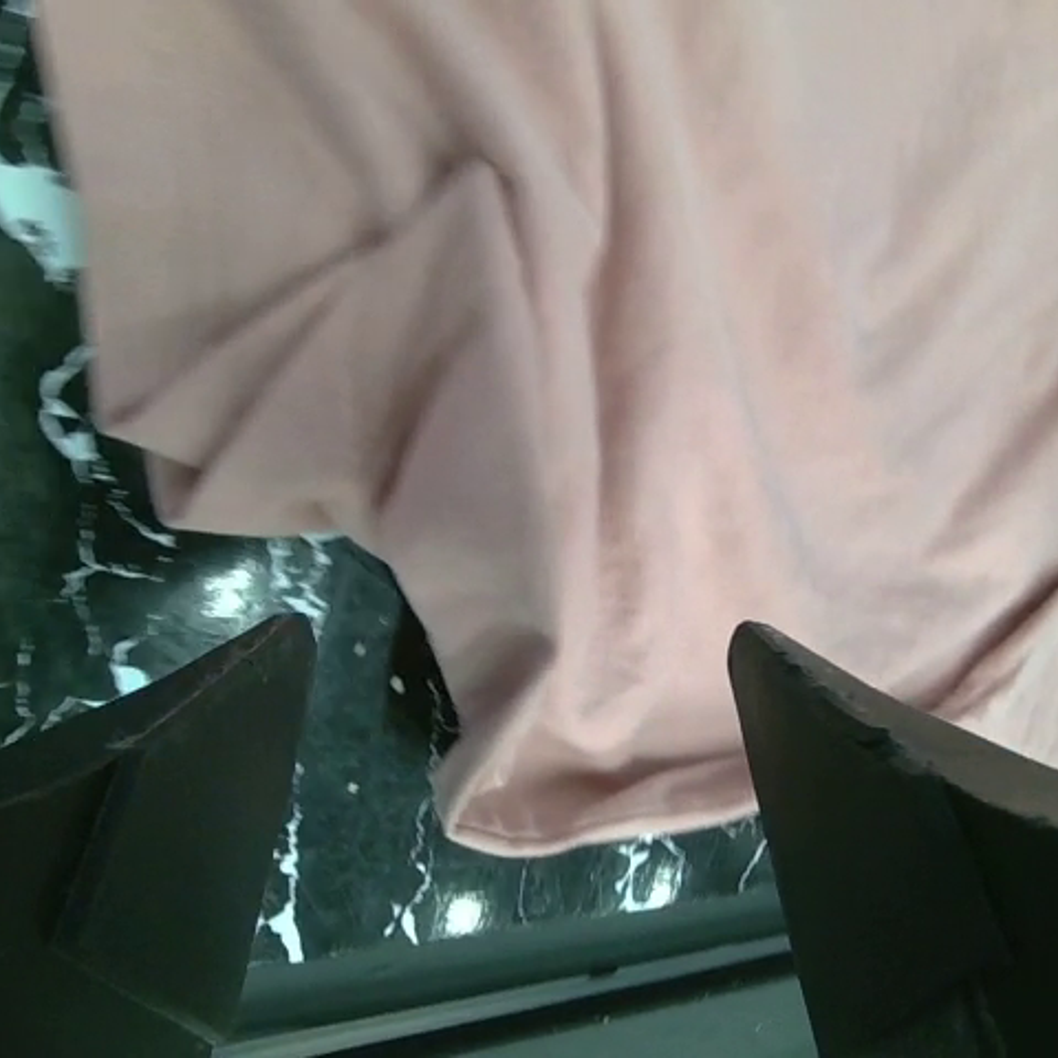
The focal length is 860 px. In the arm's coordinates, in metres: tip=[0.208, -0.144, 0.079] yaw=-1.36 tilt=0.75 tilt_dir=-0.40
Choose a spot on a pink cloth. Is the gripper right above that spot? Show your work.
Pink cloth: pixel (668, 320)
Going straight down, the gripper lands at: (406, 561)
Gap right in the image ≈ 0.075 m
Gap up in the image ≈ 0.054 m
Image right, in the arm's axes = (cos(yaw), sin(yaw)) = (cos(-1.36), sin(-1.36)) = (0.209, -0.978)
Image up, in the arm's axes = (-sin(yaw), cos(yaw)) = (0.978, 0.209)
Move = gap right * image right + gap up * image up = 0.075 * (0.209, -0.978) + 0.054 * (0.978, 0.209) = (0.068, -0.062) m
New position = tip + move = (0.208, -0.144) + (0.068, -0.062) = (0.276, -0.206) m
Distance to move = sqrt(0.068^2 + (-0.062)^2) = 0.092 m
Lined up (within 0.02 m)? 0.092 >= 0.02, so no
